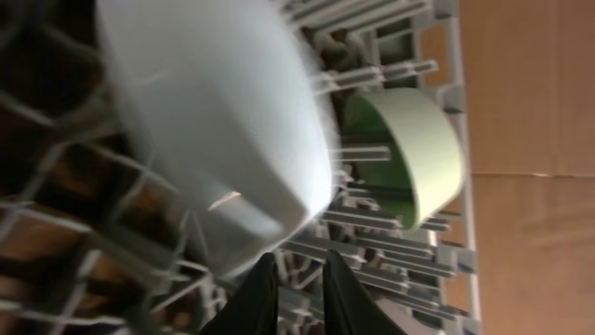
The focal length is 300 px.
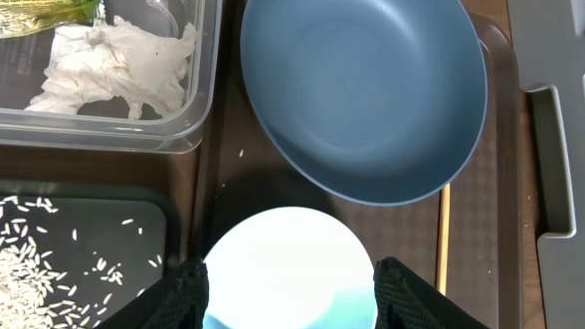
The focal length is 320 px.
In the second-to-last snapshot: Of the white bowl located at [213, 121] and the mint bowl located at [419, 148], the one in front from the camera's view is the white bowl.
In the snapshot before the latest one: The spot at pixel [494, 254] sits forty-six centimetres from the camera.
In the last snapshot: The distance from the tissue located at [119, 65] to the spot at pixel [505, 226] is thirty-five centimetres.
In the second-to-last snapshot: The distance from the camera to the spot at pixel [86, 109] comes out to fifteen centimetres.
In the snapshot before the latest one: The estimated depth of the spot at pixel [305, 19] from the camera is twenty-six centimetres.
